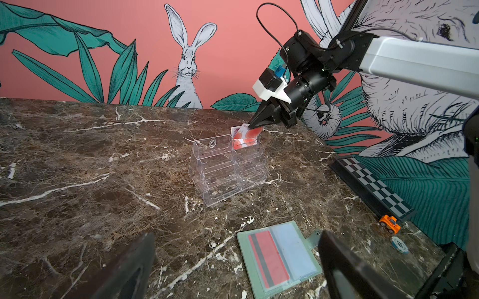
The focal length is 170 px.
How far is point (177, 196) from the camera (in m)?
0.37
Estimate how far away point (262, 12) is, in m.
0.60
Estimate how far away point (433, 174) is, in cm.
55.9
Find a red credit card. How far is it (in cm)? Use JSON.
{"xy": [273, 271], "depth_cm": 30.9}
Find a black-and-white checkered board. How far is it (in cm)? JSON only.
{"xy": [400, 208], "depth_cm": 52.1}
